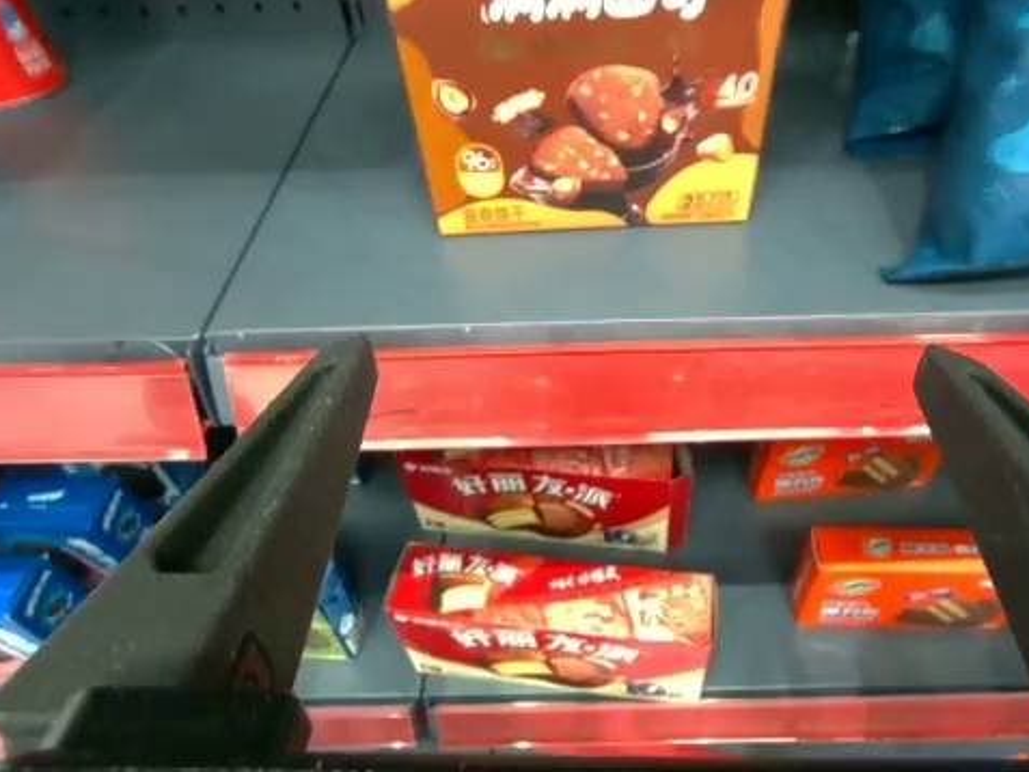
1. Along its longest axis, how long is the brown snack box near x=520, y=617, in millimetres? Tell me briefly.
Looks like 232 mm.
